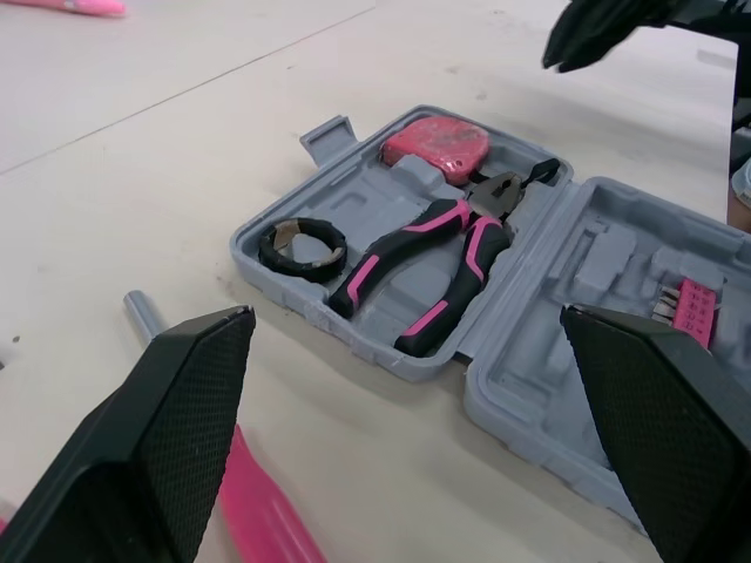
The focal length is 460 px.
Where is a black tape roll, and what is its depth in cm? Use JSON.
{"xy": [279, 233], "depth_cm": 24.1}
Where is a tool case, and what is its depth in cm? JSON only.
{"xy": [601, 243], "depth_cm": 25.2}
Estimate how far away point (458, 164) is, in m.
0.290
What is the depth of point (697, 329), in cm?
21.2
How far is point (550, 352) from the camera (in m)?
0.205
